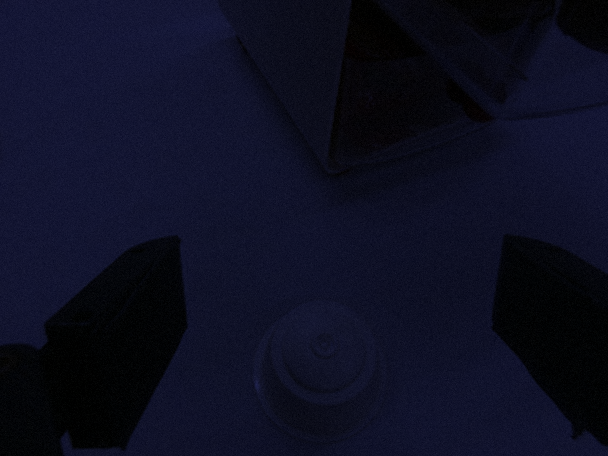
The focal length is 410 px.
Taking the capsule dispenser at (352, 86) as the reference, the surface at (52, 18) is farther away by 6 inches.
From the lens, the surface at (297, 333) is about 6 inches away.
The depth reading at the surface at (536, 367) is 3 inches.
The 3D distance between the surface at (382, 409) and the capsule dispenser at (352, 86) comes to 5 inches.
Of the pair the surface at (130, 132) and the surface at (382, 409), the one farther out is the surface at (130, 132).
